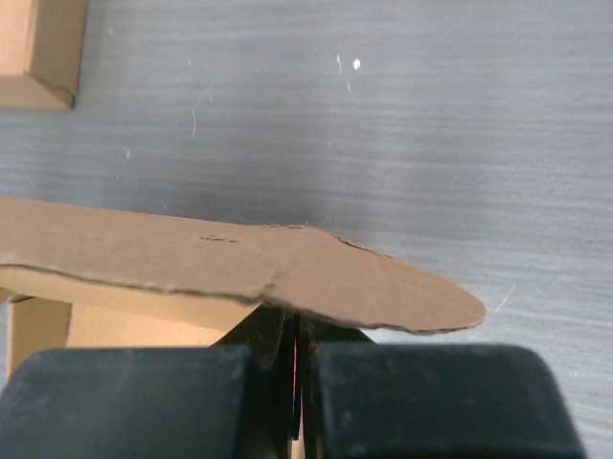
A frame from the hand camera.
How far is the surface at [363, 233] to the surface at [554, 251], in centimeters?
16.4 centimeters
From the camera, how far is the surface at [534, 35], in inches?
13.0 inches
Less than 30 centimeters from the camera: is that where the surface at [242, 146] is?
no
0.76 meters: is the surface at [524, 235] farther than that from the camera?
no
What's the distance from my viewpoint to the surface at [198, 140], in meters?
0.394 meters
